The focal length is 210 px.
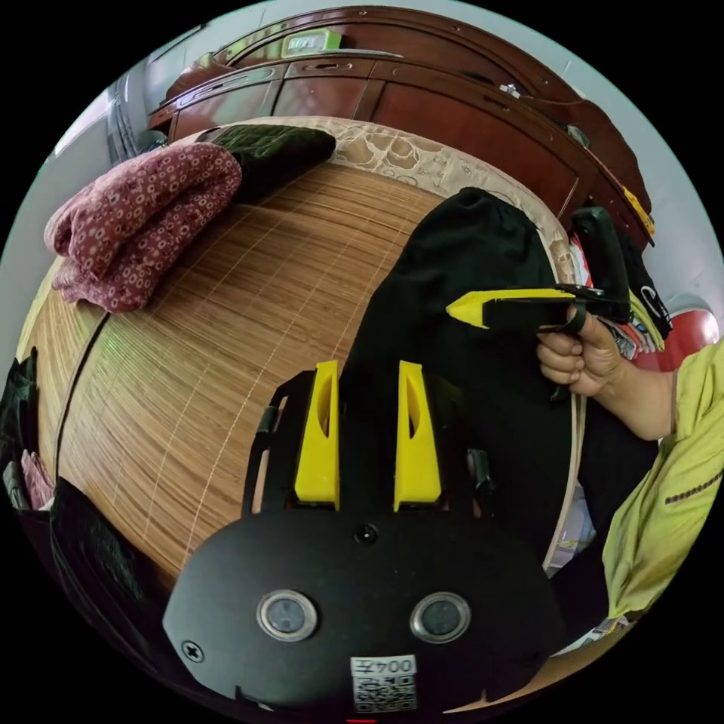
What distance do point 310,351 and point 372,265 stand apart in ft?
0.485

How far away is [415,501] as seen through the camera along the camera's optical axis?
61 mm

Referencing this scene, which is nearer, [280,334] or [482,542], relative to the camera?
[482,542]

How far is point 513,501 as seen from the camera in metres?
0.176

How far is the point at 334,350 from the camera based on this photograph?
222 mm

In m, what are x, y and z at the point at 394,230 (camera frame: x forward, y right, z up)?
(0.299, 0.047, 0.221)

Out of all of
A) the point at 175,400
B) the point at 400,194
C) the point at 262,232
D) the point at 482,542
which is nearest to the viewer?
the point at 482,542

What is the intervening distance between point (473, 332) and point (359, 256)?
181 millimetres

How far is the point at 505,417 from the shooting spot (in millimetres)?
206

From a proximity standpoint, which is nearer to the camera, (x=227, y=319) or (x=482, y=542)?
(x=482, y=542)

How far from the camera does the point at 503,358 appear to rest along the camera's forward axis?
0.227 metres

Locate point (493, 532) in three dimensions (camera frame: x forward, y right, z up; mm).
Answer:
(43, 37, -46)

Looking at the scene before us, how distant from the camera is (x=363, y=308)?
24.6 cm

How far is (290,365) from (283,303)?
0.256 feet

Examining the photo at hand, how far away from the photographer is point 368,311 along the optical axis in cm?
21.7

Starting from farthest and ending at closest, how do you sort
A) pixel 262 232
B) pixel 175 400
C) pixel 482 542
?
1. pixel 262 232
2. pixel 175 400
3. pixel 482 542

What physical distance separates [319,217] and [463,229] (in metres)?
0.236

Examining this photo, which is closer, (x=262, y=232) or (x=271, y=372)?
(x=271, y=372)

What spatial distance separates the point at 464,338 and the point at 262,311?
0.764 feet

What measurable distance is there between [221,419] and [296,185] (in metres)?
0.442

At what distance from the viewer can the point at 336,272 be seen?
0.258 metres

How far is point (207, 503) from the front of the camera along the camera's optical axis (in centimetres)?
14.9

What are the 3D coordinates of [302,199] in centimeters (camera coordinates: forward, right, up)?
(30.5, -11.3, 30.6)
